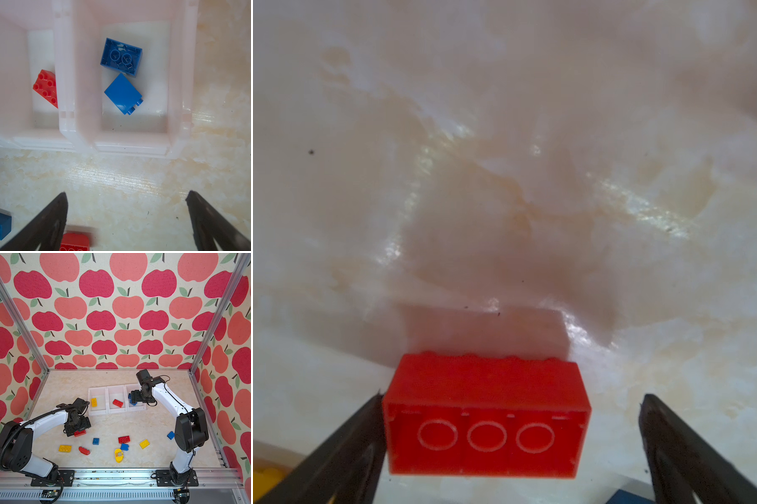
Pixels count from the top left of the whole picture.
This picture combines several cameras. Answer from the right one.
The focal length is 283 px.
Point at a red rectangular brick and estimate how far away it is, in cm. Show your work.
Location: (486, 419)
Endpoints: (383, 412), (589, 418)
Apparent size = sqrt((589 - 383)**2 + (418 - 412)**2) = 206 px
Real size ~ 6.5 cm
Depth = focal length * real size / apparent size = 283 * 6.5 / 206 = 8.9 cm
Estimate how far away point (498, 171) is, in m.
0.085
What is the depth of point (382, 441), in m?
0.090
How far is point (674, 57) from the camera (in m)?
0.077
